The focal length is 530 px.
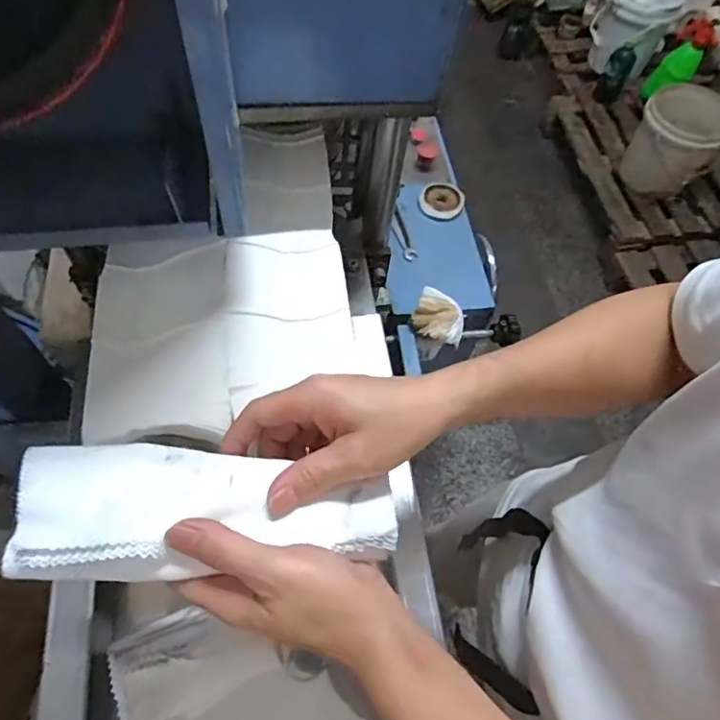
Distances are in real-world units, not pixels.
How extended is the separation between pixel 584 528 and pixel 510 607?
0.427 feet

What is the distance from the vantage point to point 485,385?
0.346 metres

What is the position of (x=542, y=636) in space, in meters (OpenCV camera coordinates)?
(0.135, 0.205, 0.396)

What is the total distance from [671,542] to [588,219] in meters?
1.788

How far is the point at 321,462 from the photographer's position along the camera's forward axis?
1.049ft

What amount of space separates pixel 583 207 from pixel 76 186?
6.104 feet

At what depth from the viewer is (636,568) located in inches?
13.55

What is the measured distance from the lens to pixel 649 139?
1.818 metres

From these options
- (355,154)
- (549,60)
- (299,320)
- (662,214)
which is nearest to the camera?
(299,320)

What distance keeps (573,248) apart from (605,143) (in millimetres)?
473

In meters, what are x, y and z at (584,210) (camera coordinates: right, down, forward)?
(0.788, -0.524, 1.910)

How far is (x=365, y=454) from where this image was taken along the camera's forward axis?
31.4cm

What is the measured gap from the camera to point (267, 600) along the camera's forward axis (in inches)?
10.62

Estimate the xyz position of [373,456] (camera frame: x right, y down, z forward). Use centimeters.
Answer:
(0.8, 5.7, 31.6)

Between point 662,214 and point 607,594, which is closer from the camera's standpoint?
point 607,594

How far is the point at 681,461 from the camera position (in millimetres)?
348

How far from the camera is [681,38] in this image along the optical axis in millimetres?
2124

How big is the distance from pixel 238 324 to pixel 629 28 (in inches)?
88.07

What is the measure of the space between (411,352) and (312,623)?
0.561 metres

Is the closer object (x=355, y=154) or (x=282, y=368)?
(x=282, y=368)

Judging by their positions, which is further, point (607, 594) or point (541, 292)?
point (541, 292)

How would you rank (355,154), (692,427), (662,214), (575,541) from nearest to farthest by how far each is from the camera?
(692,427), (575,541), (355,154), (662,214)

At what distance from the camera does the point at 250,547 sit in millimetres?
279
